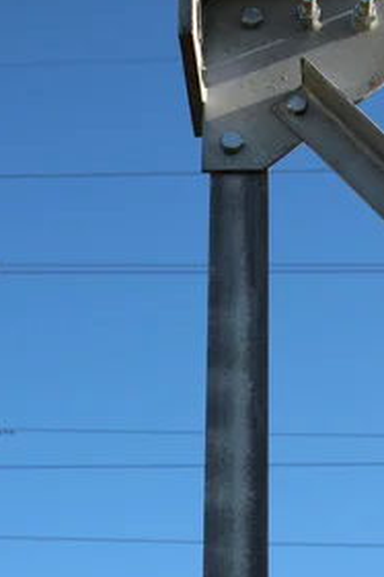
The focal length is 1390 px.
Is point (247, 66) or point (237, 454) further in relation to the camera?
point (247, 66)

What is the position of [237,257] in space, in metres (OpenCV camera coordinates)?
(0.10, -0.07, 3.06)

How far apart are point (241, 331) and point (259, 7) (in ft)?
3.11

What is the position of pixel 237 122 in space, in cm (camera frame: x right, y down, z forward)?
(10, -38, 327)

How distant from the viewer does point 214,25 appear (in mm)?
3461

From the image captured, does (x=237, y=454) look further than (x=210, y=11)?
No

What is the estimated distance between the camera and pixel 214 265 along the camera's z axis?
306 cm

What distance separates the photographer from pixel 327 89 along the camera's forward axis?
10.7ft

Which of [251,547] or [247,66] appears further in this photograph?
[247,66]

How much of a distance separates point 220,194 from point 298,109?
294mm

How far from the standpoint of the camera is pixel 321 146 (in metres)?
3.23

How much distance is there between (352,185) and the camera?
125 inches

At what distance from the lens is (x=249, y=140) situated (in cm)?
324

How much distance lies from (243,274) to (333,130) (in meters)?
0.45

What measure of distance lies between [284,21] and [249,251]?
70 cm

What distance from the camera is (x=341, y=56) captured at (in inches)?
135

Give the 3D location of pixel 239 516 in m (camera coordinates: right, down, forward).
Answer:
(0.10, 0.46, 2.78)

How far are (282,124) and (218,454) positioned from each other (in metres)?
0.86

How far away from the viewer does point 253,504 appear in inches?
110

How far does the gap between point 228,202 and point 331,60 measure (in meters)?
0.50

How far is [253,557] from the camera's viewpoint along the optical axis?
2.74m
